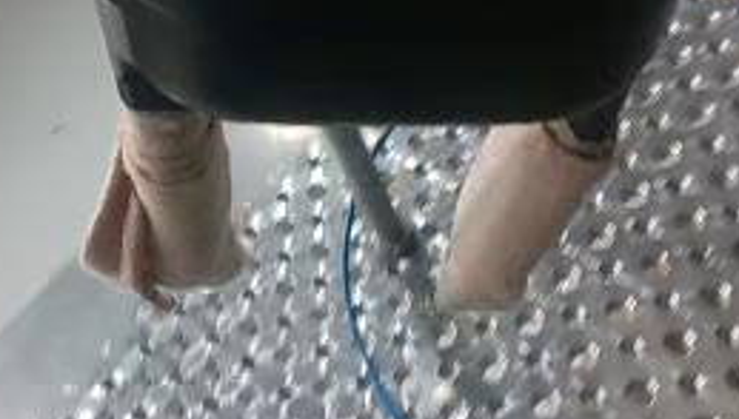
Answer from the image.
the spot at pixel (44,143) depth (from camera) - 141.3 centimeters.
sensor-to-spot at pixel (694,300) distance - 28.2 centimeters.
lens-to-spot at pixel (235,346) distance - 31.4 centimeters.
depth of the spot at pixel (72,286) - 34.9 centimeters.
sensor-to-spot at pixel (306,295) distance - 31.9 centimeters.
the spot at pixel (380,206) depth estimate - 29.8 centimeters.
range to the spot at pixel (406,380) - 29.1 centimeters.
